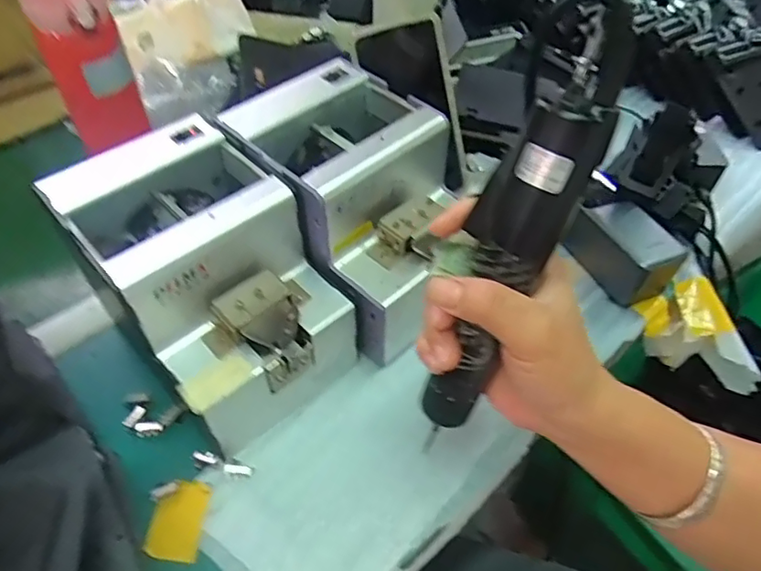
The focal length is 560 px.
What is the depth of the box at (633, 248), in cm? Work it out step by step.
Endpoints: (579, 206), (668, 283)
Real span: about 10.4 cm
Apparent span = sqrt((668 - 579)^2 + (283 - 206)^2) = 118 px
Distance = focal length * real span / apparent span = 560 * 10.4 / 118 = 49.4 cm
